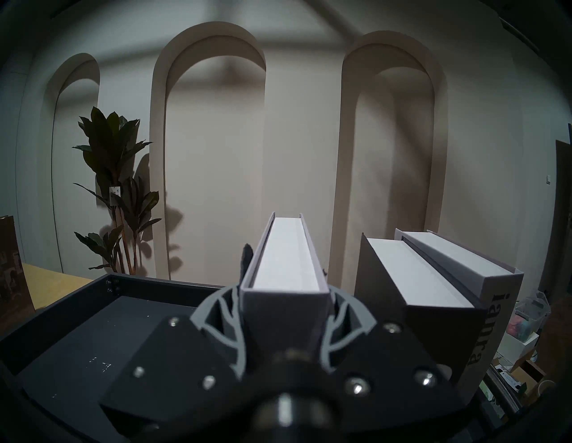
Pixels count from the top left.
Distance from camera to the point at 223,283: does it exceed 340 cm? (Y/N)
N

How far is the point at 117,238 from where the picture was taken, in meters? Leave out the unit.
1.341

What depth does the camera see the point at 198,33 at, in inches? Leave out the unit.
52.9

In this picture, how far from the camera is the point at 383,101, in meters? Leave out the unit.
1.503

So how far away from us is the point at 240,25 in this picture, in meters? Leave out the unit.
1.254

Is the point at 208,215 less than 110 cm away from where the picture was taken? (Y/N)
N

